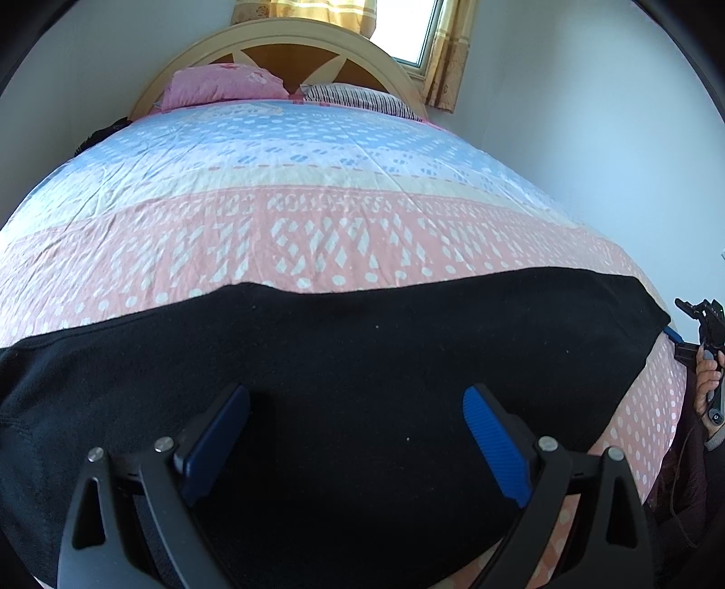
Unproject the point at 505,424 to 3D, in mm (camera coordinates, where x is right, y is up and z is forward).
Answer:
(50, -38, 76)

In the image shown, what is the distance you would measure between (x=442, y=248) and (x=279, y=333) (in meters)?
0.179

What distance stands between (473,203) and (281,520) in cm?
43.0

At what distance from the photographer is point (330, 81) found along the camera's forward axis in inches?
48.98

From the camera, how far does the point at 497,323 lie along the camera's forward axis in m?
0.171

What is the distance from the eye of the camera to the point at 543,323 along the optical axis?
17.7cm

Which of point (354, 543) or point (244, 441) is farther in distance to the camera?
point (244, 441)

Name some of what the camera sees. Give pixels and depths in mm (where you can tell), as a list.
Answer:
- rounded wooden headboard (281,50)
- bed (317,204): 263 mm
- pink pillow (221,85)
- striped pillow (358,97): 1131 mm

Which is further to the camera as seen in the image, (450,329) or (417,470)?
(450,329)

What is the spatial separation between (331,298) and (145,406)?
11.3 centimetres

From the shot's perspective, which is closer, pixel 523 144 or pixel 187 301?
pixel 187 301

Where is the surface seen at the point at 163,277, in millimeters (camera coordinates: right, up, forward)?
(-134, 22, 160)

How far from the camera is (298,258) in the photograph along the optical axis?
19.8 centimetres

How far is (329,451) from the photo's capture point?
10.0cm

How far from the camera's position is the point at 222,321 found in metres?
0.128

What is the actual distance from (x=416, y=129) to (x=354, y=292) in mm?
1037

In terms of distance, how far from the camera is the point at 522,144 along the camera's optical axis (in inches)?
57.73

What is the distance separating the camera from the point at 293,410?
10.9cm
